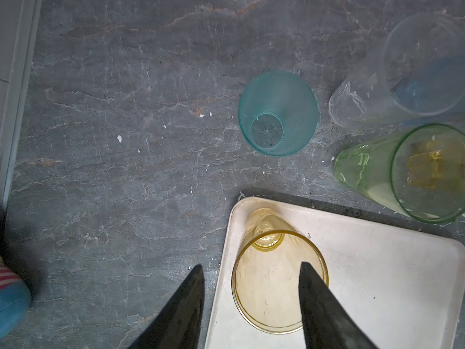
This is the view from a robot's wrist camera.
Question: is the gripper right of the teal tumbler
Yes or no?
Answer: No

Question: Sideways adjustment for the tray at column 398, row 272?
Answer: Maybe 9.3 inches right.

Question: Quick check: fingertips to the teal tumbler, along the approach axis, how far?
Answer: Around 9.3 inches forward.

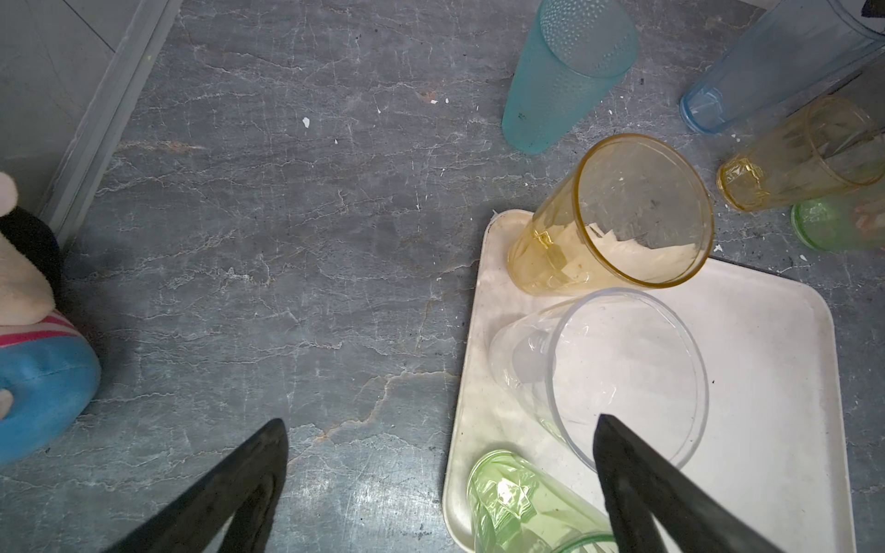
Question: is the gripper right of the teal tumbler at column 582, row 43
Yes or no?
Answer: No

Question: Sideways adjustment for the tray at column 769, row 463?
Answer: Maybe 12.3 inches right.

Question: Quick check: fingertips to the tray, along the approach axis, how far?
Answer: Around 4.8 inches forward.

